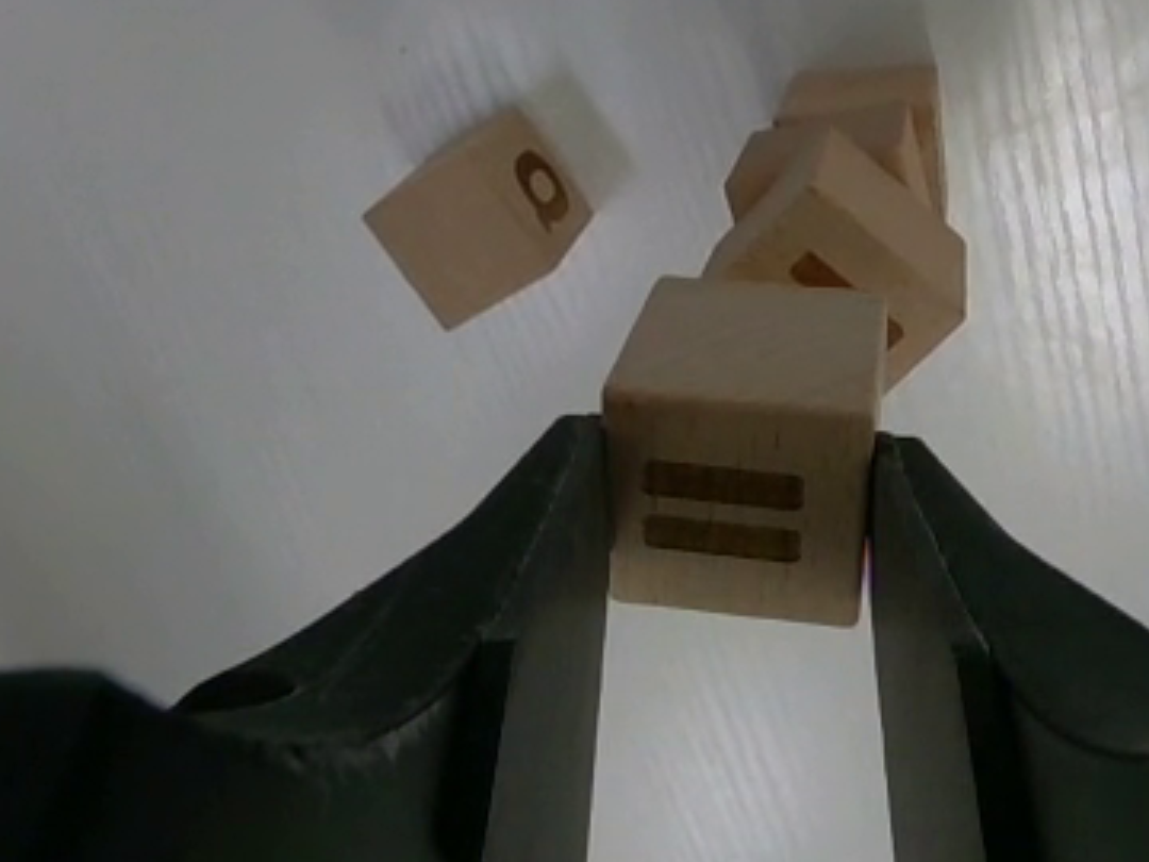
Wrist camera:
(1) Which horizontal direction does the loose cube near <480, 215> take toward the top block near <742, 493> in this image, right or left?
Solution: right
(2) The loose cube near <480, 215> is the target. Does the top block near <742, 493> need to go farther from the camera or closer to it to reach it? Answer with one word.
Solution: farther
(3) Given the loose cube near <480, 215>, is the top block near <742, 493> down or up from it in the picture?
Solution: down
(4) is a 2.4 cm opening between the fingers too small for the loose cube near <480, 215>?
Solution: yes
